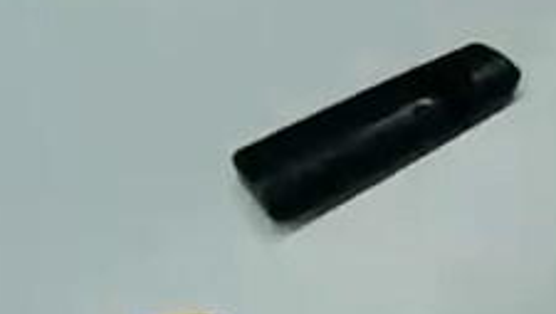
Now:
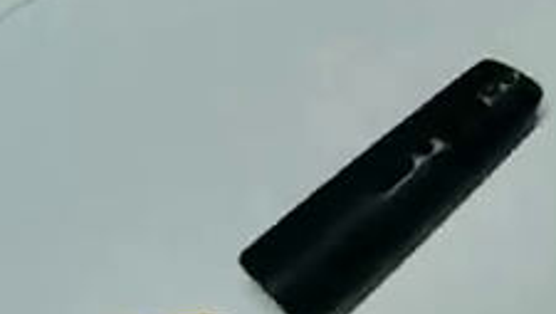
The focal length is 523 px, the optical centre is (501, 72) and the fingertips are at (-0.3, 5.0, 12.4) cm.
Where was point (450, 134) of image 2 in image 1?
[435, 96]
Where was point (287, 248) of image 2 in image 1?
[278, 155]
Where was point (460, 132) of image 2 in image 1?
[444, 93]
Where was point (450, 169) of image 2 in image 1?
[430, 121]
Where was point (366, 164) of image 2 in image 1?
[360, 104]
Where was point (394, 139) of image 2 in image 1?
[385, 90]
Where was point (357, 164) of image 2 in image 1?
[353, 101]
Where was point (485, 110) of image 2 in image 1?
[470, 82]
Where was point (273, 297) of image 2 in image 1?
[257, 191]
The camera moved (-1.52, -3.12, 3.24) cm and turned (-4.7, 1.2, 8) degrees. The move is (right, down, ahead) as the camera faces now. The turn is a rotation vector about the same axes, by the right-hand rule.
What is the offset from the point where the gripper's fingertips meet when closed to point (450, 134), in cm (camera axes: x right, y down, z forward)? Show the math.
Match in image 1: (435, 96)
Lens distortion: small
With the camera's turn undone = (435, 96) rotated by (4.7, -1.2, -8) degrees = (425, 63)
Shift in y = 63 - 134 = -71 px
Pixels from centre = 63 - 72 = -9 px
Depth = (focal length * move down - pixels from centre * move ahead) / shift = (523 * (-3.12) - (-9) * 3.24) / (-71) = (-1631.76 - (-29.16)) / (-71) = -1602.6 / (-71) = 22.6 cm
Right of the camera = (x - centre x) * depth / focal length = (450 - 501) * 22.6 / 523 = -2.2 cm
Down from the camera = (y - centre y) * depth / focal length = (134 - 72) * 22.6 / 523 = 2.7 cm
Offset = (right, down, depth) - fingertips = (-2.2, 2.7, 22.6) - (-0.3, 5.0, 12.4) = (-1.9, -2.3, 10.2) cm
Would closing now pinch that exact spot? no
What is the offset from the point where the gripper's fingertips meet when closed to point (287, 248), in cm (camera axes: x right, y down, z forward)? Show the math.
Match in image 1: (278, 155)
Lens distortion: too large to triangulate
Depth by eye ~ 16.7 cm
Right of the camera ~ -7.6 cm
Down from the camera ~ 6.2 cm
Offset = (right, down, depth) - fingertips = (-7.6, 6.2, 16.7) - (-0.3, 5.0, 12.4) = (-7.3, 1.2, 4.3) cm
Would closing now pinch that exact spot? no
